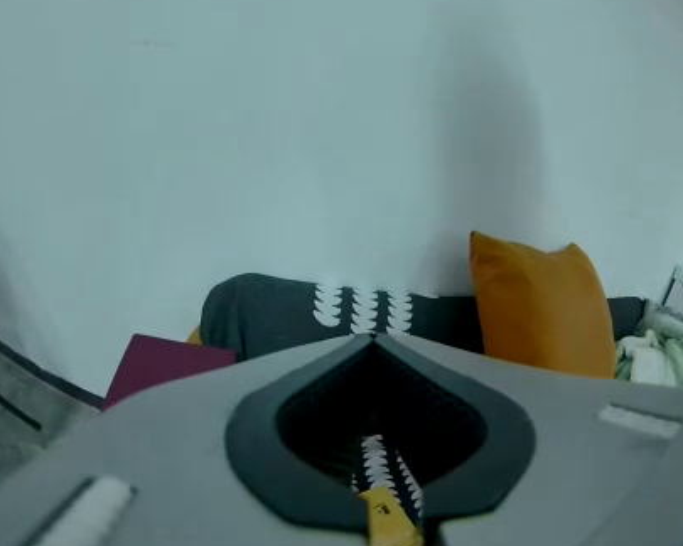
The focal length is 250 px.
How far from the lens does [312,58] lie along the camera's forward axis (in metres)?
0.306

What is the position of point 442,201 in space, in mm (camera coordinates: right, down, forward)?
(185, -127, 427)

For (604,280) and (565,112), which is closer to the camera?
(565,112)

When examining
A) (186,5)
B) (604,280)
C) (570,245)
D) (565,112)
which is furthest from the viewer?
(604,280)

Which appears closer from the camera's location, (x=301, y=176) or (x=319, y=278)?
(x=301, y=176)

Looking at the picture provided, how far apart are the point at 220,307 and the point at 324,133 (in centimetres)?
33.3

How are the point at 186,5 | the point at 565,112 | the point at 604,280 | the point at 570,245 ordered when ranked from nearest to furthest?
the point at 186,5 → the point at 565,112 → the point at 570,245 → the point at 604,280

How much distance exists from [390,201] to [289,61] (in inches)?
11.33

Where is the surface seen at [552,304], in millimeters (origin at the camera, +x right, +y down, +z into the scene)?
(339, 69, 343)

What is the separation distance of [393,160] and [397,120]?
2.73 inches

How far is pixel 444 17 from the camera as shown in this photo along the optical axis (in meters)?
0.274

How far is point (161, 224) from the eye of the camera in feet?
1.335

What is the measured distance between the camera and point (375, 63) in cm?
31.4

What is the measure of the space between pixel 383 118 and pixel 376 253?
238 mm

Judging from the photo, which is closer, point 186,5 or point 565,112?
point 186,5

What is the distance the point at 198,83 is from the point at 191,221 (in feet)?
0.755

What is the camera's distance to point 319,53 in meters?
0.302

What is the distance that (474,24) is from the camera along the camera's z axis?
278 millimetres

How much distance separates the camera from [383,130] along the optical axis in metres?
0.365

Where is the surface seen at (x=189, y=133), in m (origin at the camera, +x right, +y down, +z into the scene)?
(-0.254, -0.211, 0.345)

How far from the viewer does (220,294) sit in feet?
1.430

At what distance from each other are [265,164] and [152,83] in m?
0.248

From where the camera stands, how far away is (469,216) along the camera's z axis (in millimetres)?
444
